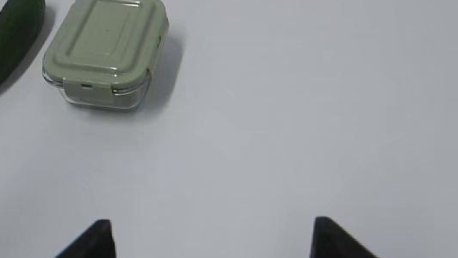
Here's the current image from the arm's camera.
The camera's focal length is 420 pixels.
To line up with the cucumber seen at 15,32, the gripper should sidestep left.
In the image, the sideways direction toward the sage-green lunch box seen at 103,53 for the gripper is left.
